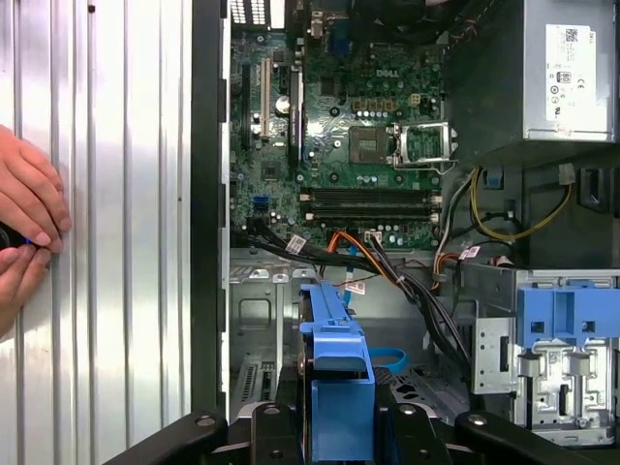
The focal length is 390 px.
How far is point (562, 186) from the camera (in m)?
0.393
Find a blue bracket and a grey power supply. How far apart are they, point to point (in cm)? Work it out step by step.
Blue bracket: at (575, 312), depth: about 29.6 cm
Grey power supply: at (533, 84), depth: about 30.6 cm
Gap in the image plane: about 18.3 cm
Depth gap = 30.6 - 29.6 = 1.0 cm
Distance = sqrt(gap in the image plane^2 + depth gap^2) = sqrt(18.3^2 + 1.0^2) = 18.3 cm
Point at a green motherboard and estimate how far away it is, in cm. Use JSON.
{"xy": [322, 106], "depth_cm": 43.5}
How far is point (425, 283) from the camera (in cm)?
45.0
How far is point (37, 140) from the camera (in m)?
0.429
